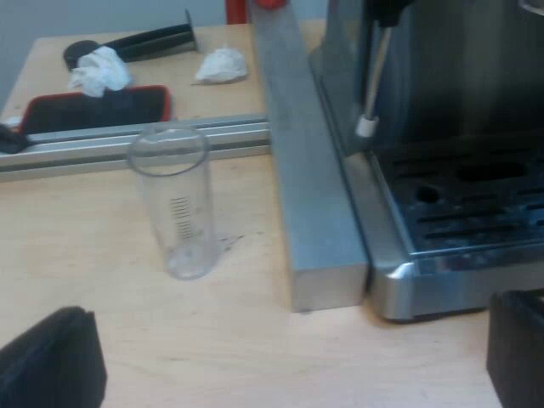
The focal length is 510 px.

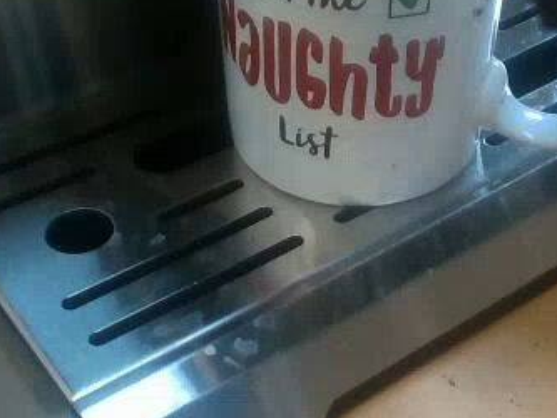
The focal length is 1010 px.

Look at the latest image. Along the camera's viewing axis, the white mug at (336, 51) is 260 millimetres out.
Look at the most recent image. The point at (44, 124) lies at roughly 325 millimetres from the camera.
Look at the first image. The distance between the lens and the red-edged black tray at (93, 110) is 527 millimetres.
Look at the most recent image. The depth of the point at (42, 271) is 280 millimetres.
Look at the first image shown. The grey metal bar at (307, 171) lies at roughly 407 millimetres from the camera.
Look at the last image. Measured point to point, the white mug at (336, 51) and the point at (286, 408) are 97 millimetres apart.
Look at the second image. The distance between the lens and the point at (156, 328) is 264 millimetres.
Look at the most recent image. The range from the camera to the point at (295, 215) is 294 millimetres.
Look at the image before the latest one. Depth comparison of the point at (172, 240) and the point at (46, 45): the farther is the point at (46, 45).
